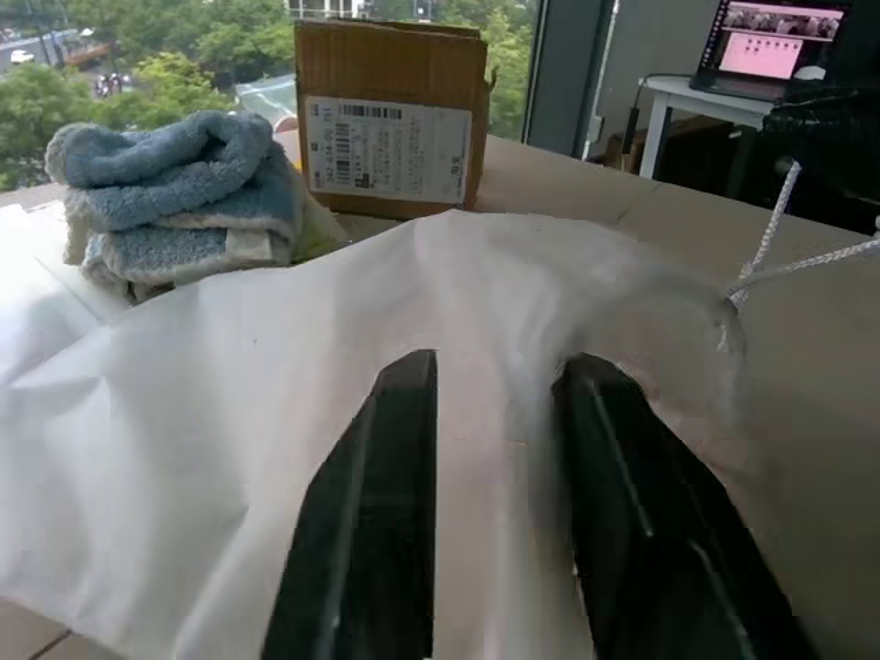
Operator: Width across the white shipping label at 371,147, please. Report lengths in cm.
Robot: about 6.9 cm
